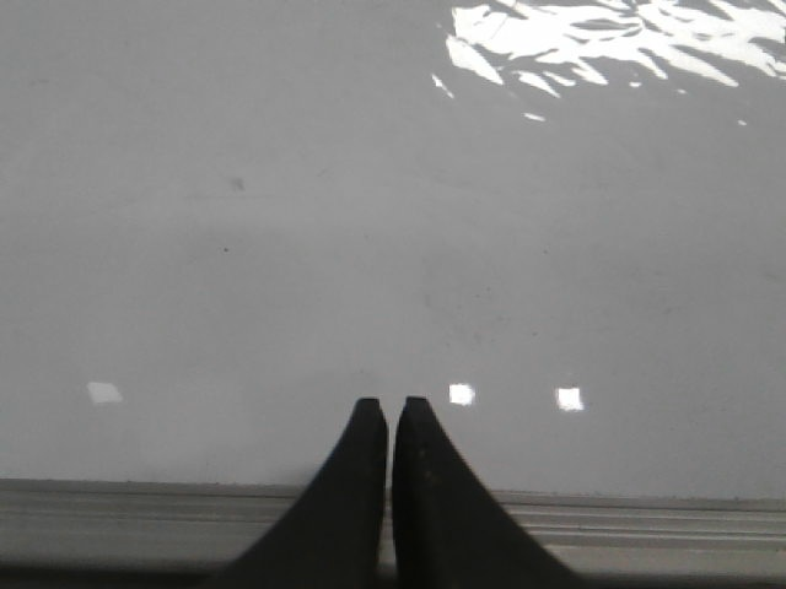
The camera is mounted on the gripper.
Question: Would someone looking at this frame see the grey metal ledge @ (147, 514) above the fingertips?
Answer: No.

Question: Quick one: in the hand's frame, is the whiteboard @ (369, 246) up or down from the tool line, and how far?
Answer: That's 23 mm up, gripper frame.

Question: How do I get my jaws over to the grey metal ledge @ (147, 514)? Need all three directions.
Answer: Estimate: 57 mm left, 32 mm down and 17 mm forward.

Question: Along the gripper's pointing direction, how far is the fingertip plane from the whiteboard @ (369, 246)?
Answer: I'd say 52 mm.

